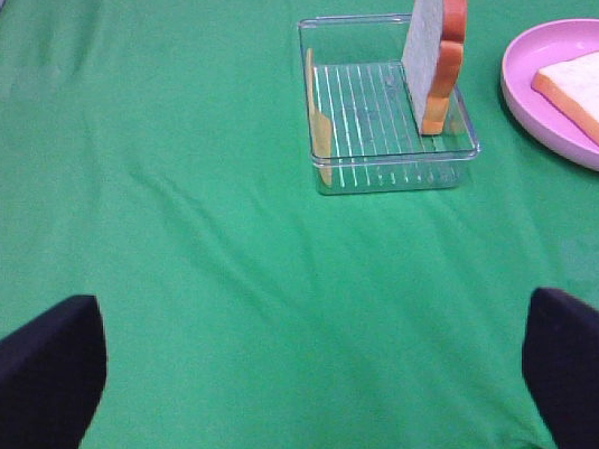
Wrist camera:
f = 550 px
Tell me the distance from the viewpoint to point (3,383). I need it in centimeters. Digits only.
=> 9
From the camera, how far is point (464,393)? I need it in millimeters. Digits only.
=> 364
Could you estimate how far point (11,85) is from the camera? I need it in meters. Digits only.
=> 0.54
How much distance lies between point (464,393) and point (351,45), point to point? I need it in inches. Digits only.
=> 14
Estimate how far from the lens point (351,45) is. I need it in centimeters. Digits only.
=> 55
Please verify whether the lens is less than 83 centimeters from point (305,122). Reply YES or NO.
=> YES.
